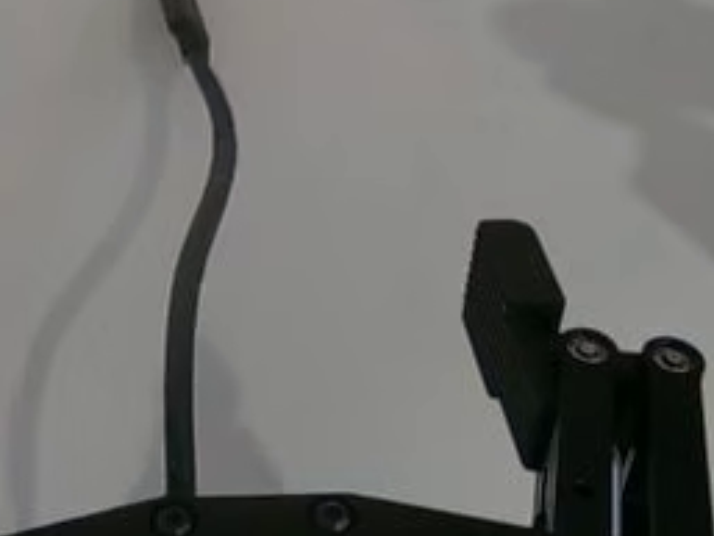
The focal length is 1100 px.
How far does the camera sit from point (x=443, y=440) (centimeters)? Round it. 29 cm
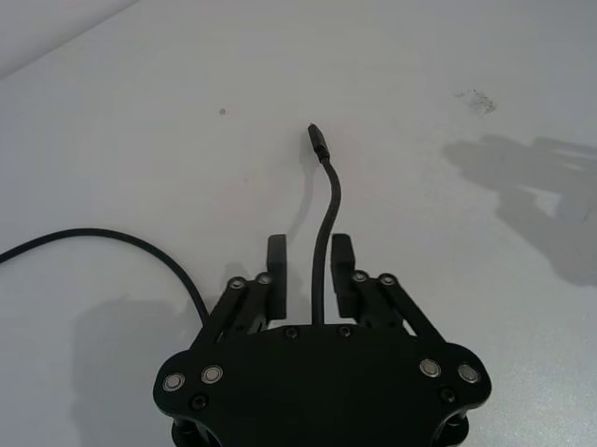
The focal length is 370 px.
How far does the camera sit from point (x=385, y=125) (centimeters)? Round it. 30 cm
